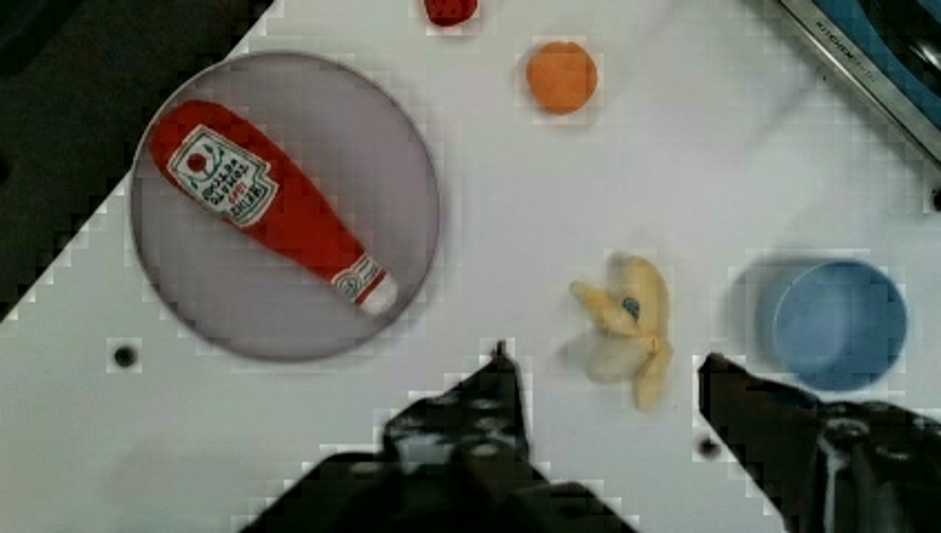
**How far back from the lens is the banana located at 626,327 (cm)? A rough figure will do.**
57

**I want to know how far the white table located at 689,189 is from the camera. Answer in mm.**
583

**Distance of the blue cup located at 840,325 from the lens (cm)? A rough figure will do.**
59

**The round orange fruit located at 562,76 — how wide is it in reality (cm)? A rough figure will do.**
6

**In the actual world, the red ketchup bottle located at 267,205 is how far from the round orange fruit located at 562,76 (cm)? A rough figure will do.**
26

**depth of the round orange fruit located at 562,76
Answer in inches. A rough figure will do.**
23

